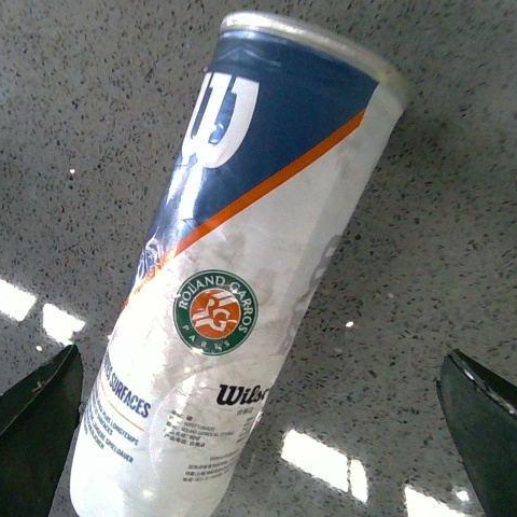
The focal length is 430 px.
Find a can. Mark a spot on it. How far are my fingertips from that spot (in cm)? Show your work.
Where the fingertips would meet: pixel (251, 360), depth ~ 10.0 cm
Can: pixel (297, 110), depth ~ 12.8 cm
Ahead = object depth - fingertip depth = 12.8 - 10.0 = 2.8 cm
Right of the fingertips ~ 1.6 cm
Down from the fingertips ~ -6.8 cm
Straight-line distance = sqrt(ahead**2 + right**2 + down**2) = sqrt(2.8**2 + 1.6**2 + (-6.8)**2) = 7.5 cm
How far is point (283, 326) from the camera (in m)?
0.151
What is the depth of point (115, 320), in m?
0.246
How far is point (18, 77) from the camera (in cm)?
25.2
